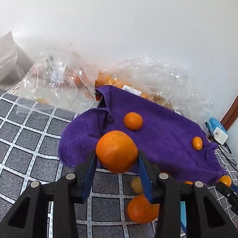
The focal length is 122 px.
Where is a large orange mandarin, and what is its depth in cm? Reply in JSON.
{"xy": [116, 151], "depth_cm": 10.0}
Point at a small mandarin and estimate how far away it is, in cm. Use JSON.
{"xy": [133, 121], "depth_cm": 24.0}
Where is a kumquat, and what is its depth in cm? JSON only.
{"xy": [197, 143], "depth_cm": 28.2}
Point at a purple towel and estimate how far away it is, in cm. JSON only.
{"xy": [158, 127], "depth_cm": 30.6}
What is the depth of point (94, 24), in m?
0.311
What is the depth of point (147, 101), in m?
0.332
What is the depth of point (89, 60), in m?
0.389
